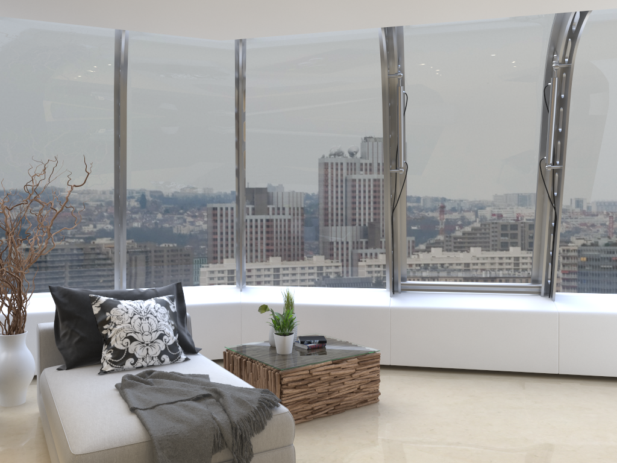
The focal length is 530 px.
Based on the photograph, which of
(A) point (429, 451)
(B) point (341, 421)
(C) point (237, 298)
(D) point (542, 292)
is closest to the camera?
(A) point (429, 451)

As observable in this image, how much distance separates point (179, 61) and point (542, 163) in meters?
3.57

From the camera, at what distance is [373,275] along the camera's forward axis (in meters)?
5.76

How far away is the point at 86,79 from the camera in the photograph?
16.2ft

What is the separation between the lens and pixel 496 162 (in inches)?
203

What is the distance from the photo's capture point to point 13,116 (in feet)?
15.9

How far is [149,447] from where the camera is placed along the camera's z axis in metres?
2.56

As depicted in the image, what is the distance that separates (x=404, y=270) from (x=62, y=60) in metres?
3.85

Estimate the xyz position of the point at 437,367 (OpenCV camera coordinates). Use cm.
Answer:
(125, 131, 516)

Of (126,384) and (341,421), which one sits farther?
(341,421)

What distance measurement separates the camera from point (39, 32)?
456cm

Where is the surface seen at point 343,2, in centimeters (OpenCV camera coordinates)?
(23, -150, 351)

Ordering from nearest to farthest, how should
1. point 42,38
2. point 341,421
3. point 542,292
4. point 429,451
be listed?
1. point 429,451
2. point 341,421
3. point 42,38
4. point 542,292

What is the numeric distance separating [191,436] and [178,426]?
88 millimetres

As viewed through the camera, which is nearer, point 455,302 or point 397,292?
point 455,302

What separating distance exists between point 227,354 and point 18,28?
128 inches

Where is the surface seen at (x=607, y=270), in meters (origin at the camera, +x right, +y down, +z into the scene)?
(2.93, 0.38, 5.24)

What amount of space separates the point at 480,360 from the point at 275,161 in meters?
2.83

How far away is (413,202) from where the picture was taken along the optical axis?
5.44 meters

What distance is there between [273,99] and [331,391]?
295 centimetres

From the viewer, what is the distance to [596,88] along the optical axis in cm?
479

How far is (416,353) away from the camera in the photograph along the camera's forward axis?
205 inches

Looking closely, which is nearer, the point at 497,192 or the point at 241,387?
the point at 241,387
